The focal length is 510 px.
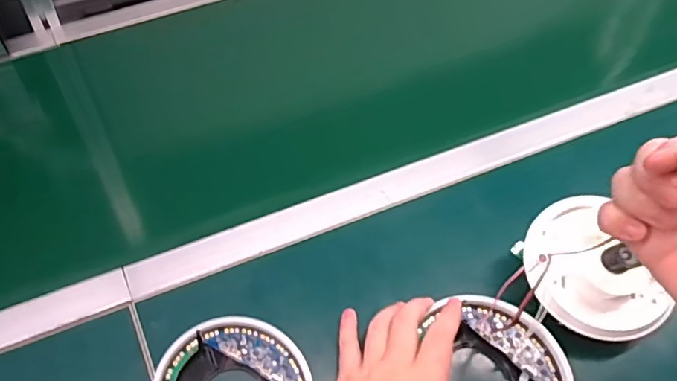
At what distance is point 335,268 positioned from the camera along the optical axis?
526 millimetres

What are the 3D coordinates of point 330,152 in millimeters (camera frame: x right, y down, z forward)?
(-46, -143, 2064)

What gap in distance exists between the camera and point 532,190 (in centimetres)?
59.9

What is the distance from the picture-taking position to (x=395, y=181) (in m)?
0.59

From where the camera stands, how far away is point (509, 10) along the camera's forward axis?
6.799ft

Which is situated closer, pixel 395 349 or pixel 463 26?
pixel 395 349

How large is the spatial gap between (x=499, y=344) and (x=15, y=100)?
0.74 m

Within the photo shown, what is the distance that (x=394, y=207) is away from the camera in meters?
0.57

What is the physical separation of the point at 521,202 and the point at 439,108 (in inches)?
67.58

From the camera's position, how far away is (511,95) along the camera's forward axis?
223.7cm

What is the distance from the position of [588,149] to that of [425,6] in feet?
5.20

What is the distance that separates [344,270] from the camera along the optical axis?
1.728 feet

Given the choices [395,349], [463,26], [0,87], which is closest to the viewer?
[395,349]

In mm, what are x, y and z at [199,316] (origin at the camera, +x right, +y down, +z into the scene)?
(-138, 124, 480)

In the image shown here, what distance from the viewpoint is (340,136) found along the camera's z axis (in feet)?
6.88

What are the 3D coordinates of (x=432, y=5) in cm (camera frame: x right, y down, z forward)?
(33.2, -69.3, 210.0)

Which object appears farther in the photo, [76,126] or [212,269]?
[76,126]

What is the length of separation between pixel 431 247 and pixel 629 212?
0.718 ft

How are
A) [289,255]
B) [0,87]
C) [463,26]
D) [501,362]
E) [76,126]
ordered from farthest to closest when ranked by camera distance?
[463,26] > [76,126] > [0,87] > [289,255] > [501,362]

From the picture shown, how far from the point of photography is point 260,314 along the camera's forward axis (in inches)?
19.06

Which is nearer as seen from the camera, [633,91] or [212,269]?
[212,269]

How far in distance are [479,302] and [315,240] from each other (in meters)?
0.17

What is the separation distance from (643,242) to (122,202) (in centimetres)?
92.8
